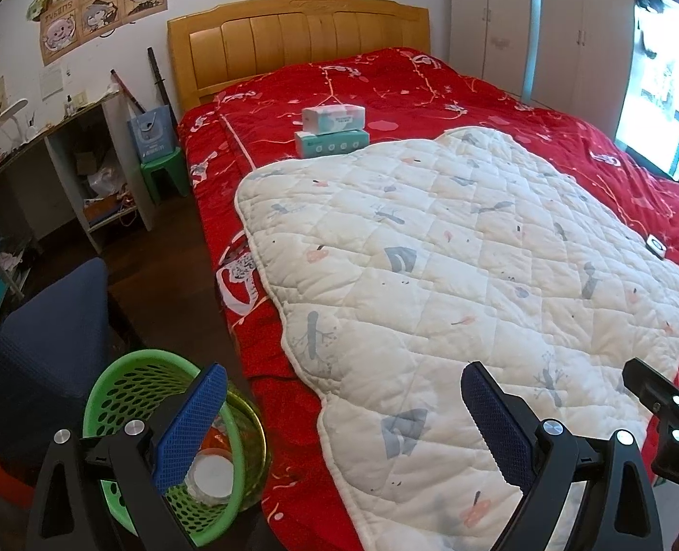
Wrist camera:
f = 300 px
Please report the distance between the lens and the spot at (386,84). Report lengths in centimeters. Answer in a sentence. I'd say 128.6cm.
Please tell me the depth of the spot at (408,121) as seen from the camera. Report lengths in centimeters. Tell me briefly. 79.6cm, roughly.
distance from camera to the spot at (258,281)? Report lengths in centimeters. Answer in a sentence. I'd estimate 41.8cm.
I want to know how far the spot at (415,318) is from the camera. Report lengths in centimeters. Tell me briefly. Close to 27.6cm.
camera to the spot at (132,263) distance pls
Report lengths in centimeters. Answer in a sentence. It's about 117.7cm away.
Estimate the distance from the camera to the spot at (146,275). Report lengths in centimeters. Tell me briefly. About 112.2cm.
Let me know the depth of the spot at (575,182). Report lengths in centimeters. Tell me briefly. Maybe 55.8cm.
